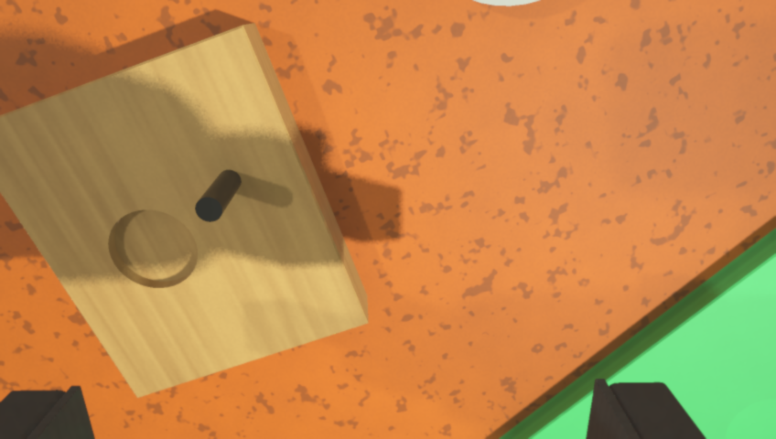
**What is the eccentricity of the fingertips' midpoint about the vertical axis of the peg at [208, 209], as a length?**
0.042 metres

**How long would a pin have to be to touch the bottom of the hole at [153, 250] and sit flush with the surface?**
0.004 metres

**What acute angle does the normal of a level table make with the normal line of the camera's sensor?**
22 deg

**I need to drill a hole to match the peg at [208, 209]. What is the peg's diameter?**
0.006 metres

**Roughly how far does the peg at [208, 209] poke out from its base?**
0.021 metres

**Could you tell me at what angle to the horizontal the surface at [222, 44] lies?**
0 deg

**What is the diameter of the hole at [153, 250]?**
0.023 metres

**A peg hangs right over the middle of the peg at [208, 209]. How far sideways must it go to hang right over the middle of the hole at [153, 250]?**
0.030 metres

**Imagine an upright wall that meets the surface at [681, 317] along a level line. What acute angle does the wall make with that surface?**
1 deg

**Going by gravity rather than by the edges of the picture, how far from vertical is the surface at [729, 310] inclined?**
90 deg

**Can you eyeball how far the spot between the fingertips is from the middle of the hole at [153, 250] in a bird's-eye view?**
0.052 metres

